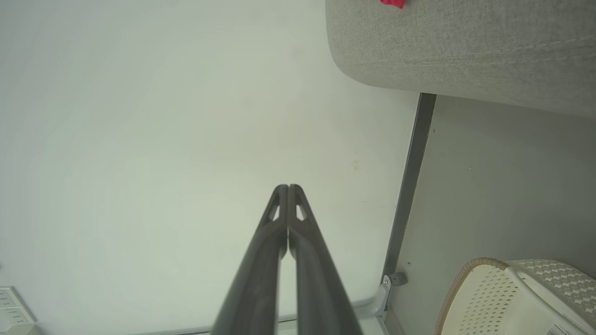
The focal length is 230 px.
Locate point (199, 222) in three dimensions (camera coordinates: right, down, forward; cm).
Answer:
(-29.5, 11.2, 67.5)

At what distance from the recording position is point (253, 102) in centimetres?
54.4

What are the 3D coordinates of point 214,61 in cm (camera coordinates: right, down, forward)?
(-18.5, -26.9, 49.2)

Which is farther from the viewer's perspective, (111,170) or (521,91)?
(111,170)

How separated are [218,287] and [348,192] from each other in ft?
1.818

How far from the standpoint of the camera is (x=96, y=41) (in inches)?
17.03

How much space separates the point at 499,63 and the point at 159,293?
3.221 feet

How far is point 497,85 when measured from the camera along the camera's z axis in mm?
166

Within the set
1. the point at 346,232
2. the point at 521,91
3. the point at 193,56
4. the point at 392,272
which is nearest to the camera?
the point at 521,91

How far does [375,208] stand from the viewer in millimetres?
747

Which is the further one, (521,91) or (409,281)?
(409,281)

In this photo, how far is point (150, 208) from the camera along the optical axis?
62.1 cm

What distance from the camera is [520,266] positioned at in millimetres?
321

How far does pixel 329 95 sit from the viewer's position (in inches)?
22.09

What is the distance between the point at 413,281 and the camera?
78.3cm

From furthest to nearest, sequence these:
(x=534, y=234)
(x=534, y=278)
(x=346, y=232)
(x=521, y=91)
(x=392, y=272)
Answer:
(x=392, y=272)
(x=346, y=232)
(x=534, y=234)
(x=534, y=278)
(x=521, y=91)

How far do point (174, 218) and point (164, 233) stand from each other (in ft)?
0.207

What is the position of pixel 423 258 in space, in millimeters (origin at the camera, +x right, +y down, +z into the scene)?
(395, 233, 718)

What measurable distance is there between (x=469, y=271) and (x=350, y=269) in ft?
1.680

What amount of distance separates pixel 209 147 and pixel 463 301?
0.650m

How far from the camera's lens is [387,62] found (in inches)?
10.33

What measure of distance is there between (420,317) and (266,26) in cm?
95.9

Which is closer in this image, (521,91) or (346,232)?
(521,91)
